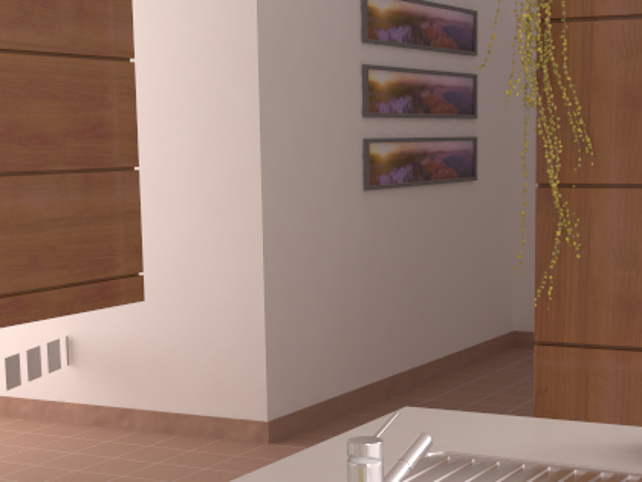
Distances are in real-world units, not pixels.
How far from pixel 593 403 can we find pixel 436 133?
4121 millimetres

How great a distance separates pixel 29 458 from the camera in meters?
5.72

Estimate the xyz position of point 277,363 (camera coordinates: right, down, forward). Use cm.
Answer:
(-19, 54, 596)

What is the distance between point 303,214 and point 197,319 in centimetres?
66

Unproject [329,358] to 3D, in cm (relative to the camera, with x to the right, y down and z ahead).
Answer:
(4, 56, 637)

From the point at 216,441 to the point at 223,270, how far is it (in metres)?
0.76

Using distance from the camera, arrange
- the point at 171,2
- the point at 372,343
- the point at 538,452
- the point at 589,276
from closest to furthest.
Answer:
the point at 538,452
the point at 589,276
the point at 171,2
the point at 372,343

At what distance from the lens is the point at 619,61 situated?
3286 mm

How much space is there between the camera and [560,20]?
133 inches

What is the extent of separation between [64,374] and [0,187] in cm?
266

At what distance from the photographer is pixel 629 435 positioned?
7.76 feet

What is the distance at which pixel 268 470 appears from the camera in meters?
2.17

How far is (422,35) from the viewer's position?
23.5 feet

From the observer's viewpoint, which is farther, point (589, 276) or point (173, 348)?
point (173, 348)

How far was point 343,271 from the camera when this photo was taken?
21.3 ft

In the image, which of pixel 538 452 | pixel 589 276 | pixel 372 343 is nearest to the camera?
pixel 538 452

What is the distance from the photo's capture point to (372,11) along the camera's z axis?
6.66 m

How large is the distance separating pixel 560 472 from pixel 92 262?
239 centimetres

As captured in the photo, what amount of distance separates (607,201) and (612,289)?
0.72ft

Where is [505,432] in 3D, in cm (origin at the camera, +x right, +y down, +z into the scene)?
(33, 34, 241)

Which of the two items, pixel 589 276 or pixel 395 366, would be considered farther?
pixel 395 366

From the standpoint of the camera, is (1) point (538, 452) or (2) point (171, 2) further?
(2) point (171, 2)

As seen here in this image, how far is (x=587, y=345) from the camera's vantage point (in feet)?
11.1
